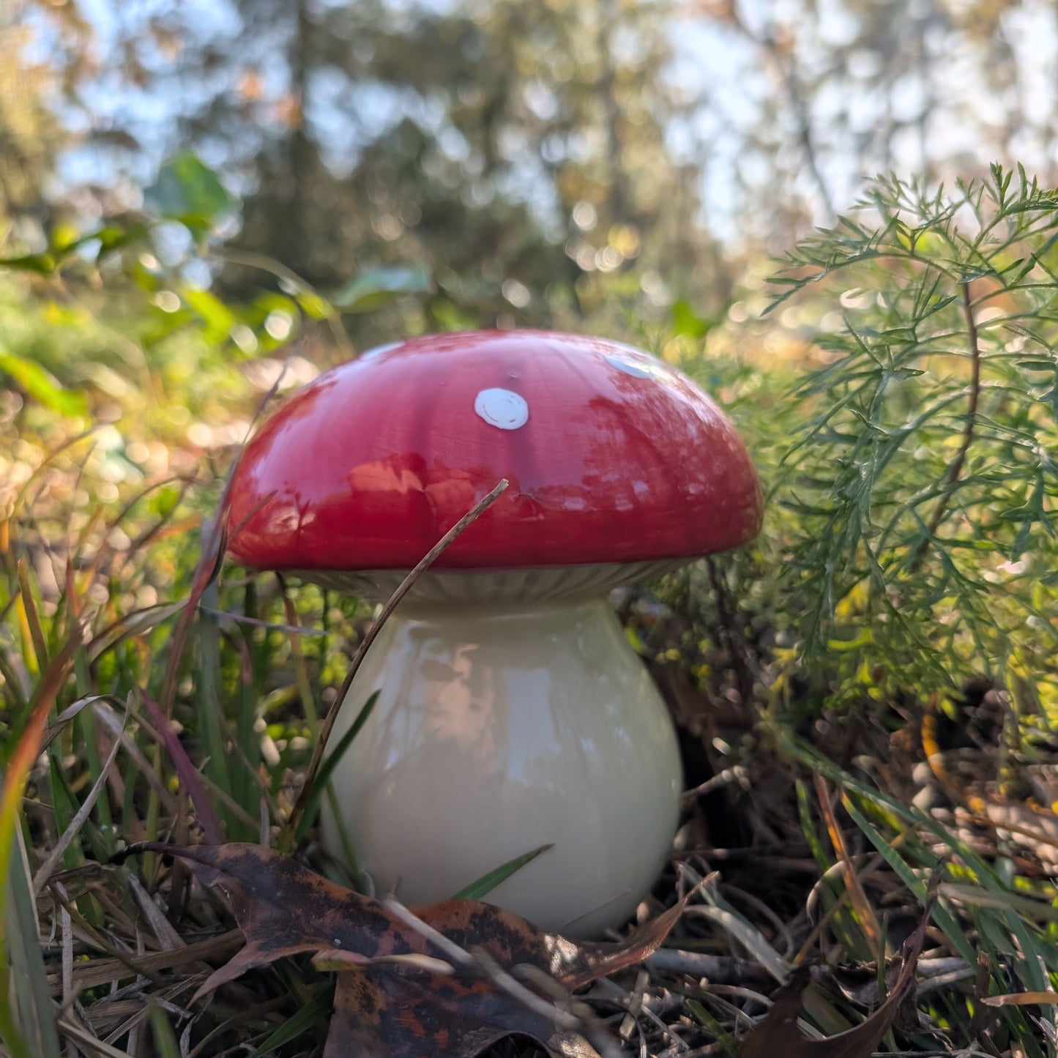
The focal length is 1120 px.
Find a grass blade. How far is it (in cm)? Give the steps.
Pixel: (497, 876)
Edges: (454, 899), (548, 844)
Size in the image = sqrt((548 - 454)^2 + (899 - 844)^2) = 109 px
True size ≈ 2.0 cm
Depth = focal length * true size / size in the image = 1120 * 2.0 / 109 = 20.6 cm
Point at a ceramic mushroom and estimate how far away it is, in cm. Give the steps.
Pixel: (501, 602)
Edges: (479, 335), (539, 924)
Size in the image = sqrt((539 - 479)^2 + (924 - 335)^2) = 592 px
True size ≈ 11.4 cm
Depth = focal length * true size / size in the image = 1120 * 11.4 / 592 = 21.6 cm
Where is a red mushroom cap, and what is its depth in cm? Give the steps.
Pixel: (487, 428)
Edges: (237, 471), (745, 449)
Size in the image = sqrt((745 - 237)^2 + (471 - 449)^2) = 508 px
True size ≈ 9.0 cm
Depth = focal length * true size / size in the image = 1120 * 9.0 / 508 = 19.8 cm
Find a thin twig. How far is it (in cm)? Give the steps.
Pixel: (367, 646)
Edges: (278, 846), (501, 480)
Size in the image = sqrt((501 - 278)^2 + (846 - 480)^2) = 429 px
True size ≈ 7.1 cm
Depth = focal length * true size / size in the image = 1120 * 7.1 / 429 = 18.5 cm
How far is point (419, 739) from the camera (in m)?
0.224
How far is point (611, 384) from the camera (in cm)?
20.4
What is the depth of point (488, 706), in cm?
22.3
